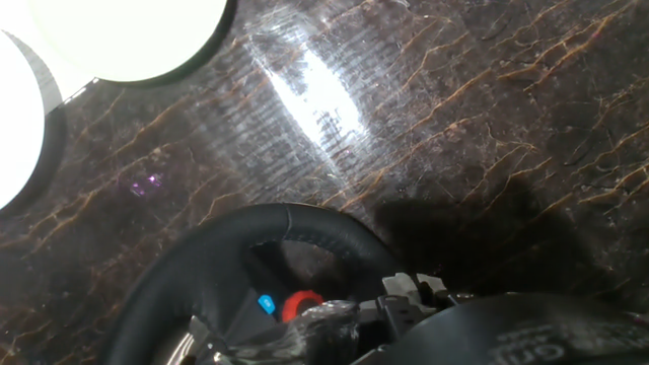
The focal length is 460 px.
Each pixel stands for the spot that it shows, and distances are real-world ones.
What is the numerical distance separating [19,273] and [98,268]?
0.084 metres

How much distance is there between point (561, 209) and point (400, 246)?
164 millimetres

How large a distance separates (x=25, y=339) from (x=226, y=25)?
0.388 m

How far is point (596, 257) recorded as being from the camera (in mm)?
461

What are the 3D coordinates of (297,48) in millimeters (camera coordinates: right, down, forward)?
(-33, -135, 452)

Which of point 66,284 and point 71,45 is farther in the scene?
point 66,284

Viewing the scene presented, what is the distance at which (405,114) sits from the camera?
1.493 feet

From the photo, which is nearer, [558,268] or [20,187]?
[20,187]

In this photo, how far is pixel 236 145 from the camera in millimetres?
461

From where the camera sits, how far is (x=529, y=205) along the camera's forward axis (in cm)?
45.9

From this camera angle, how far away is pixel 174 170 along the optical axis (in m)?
0.465

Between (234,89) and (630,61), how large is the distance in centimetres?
38.7

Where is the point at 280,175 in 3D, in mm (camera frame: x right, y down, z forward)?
(-51, -10, 463)

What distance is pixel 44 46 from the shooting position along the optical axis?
0.456m

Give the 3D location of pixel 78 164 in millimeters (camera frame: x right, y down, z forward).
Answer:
(-255, -21, 466)

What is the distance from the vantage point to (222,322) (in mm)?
301

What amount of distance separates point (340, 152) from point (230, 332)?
0.217 meters

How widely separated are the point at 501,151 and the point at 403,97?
0.111m

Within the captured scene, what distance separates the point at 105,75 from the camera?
434mm

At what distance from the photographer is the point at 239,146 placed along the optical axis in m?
0.461

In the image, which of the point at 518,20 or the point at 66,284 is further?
the point at 66,284
